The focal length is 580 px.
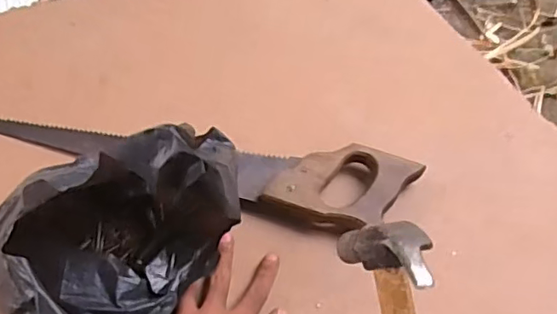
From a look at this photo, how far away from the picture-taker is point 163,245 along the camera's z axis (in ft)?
1.576

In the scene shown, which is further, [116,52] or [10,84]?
[116,52]

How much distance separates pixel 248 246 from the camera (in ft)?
1.733

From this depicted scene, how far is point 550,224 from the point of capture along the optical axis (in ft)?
1.973

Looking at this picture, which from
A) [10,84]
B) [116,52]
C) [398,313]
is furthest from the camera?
[116,52]

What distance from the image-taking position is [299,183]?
556 mm

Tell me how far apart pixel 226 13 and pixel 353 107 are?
0.206 m

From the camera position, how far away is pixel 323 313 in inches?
19.78

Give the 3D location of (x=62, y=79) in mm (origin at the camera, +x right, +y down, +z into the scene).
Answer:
(-241, -85, 640)

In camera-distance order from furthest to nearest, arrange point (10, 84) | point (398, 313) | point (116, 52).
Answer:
point (116, 52)
point (10, 84)
point (398, 313)

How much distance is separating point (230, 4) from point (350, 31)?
156 millimetres

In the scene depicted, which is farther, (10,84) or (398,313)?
(10,84)

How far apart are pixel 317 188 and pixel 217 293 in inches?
5.68

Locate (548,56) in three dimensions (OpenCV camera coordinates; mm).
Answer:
(536, -196, 1229)

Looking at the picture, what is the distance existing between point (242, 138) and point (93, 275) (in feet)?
0.776

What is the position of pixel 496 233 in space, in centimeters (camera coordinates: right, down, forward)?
(21.5, 7.7, 58.9)

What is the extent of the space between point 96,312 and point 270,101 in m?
0.329

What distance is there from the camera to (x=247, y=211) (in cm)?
54.1

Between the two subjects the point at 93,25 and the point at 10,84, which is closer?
the point at 10,84

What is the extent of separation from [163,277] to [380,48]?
0.428m

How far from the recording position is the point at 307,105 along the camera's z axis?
0.677 metres

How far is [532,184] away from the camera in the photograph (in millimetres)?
629

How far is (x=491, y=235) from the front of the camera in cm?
58.7
